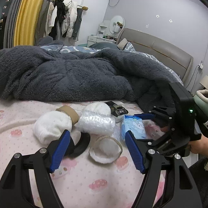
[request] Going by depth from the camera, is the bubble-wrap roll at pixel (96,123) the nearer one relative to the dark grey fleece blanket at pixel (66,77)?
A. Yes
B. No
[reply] A
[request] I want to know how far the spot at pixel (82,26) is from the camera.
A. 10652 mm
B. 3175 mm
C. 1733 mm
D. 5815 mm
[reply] C
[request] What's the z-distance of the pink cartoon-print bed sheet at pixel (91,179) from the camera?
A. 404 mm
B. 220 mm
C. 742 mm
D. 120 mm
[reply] D
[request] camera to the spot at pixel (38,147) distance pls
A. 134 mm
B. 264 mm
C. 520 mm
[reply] A
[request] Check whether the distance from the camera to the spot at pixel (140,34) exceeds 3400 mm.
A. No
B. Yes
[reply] A
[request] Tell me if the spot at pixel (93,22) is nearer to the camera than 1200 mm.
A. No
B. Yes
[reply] A
